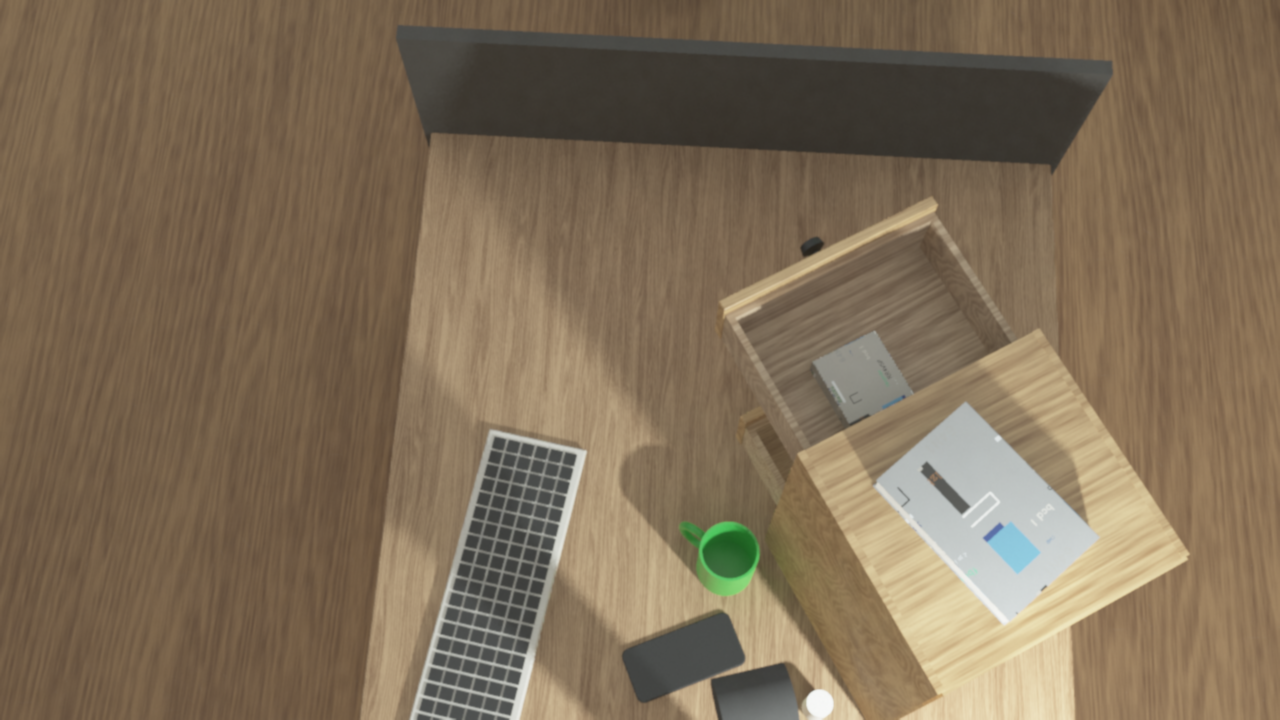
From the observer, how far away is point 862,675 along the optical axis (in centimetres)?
161.0

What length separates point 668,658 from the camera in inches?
68.17

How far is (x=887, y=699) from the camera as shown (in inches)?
60.82

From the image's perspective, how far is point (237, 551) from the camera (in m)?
2.431

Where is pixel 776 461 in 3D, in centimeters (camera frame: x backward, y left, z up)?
(-170.9, -16.7, -12.4)

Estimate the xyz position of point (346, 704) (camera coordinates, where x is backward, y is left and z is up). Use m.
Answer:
(-2.344, 0.493, -0.579)

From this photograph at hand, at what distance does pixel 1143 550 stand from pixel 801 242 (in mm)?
711

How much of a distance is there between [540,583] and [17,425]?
1.259 metres

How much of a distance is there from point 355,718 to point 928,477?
51.92 inches

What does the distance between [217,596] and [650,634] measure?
992 millimetres

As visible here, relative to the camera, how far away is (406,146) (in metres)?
2.695

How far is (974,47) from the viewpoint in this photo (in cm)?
276.7

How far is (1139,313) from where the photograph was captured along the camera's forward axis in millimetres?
2577

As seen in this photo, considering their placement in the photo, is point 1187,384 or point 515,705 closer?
point 515,705

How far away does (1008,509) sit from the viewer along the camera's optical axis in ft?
4.475

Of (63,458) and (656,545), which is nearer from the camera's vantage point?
(656,545)

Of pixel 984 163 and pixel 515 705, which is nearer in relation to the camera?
pixel 515 705
